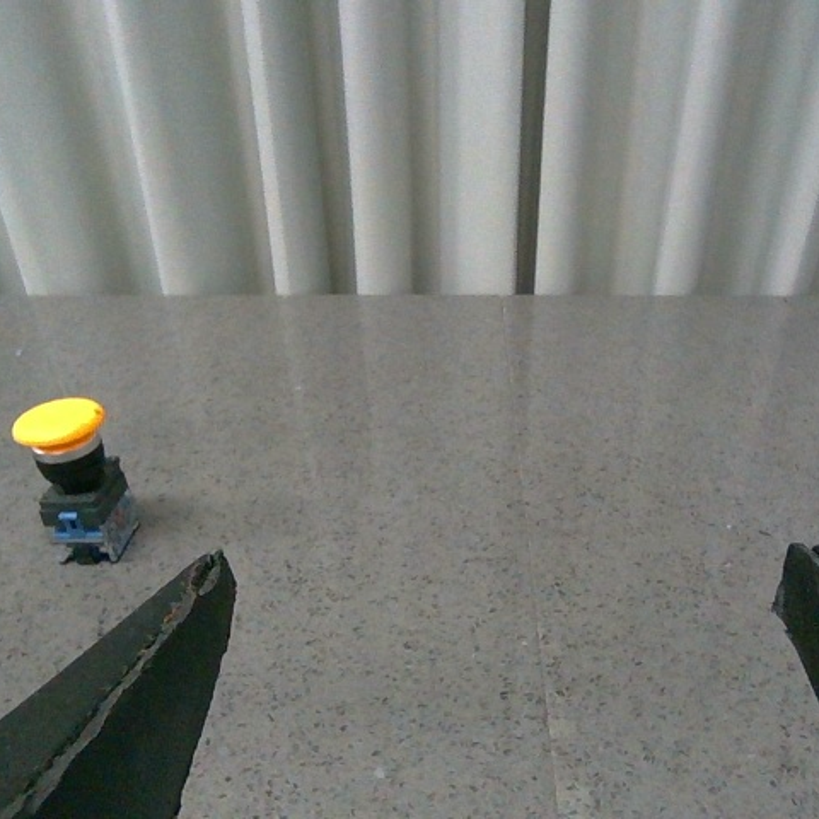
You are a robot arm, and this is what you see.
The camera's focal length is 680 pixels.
By how much should the gripper move forward to bring its tips level with the yellow cap, in cm? Round it. Spell it out. nineteen centimetres
to reach the yellow cap do the jaws go right? no
